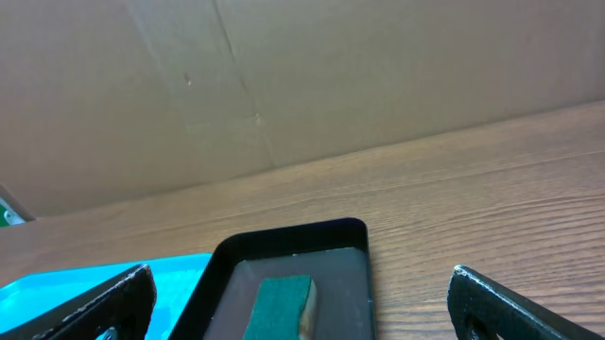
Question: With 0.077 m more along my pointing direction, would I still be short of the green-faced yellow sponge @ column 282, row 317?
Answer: Yep.

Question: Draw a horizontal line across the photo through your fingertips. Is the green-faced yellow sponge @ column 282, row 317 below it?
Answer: Yep.

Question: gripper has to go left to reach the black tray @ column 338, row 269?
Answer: Nope.

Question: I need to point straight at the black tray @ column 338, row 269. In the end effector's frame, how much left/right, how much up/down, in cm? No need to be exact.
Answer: The alignment correction needed for the black tray @ column 338, row 269 in the gripper's own frame is 4 cm to the right and 18 cm down.

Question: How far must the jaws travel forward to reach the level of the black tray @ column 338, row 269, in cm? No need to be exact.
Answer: Estimated 20 cm.

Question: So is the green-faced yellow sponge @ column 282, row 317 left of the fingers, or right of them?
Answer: From what I can see, left.

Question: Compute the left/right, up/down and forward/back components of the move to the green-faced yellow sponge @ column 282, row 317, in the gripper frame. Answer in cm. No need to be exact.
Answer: Move the gripper 2 cm to the left, 16 cm down and 12 cm forward.

